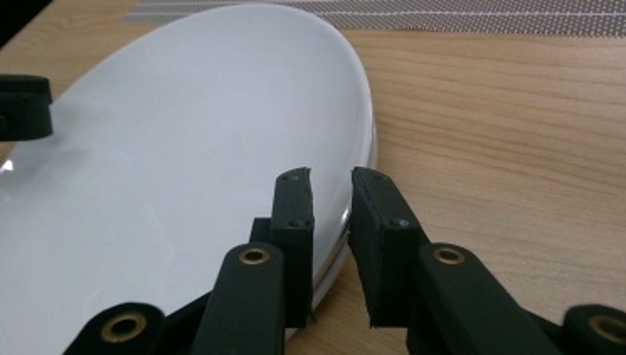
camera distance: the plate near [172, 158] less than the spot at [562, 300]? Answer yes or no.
no
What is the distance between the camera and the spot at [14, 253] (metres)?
0.171 metres
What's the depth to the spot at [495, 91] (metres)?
0.154 metres
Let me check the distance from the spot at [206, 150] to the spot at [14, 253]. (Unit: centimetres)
10.4 centimetres
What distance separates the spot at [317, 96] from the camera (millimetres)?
163 millimetres
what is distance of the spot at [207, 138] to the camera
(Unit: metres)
0.194 metres
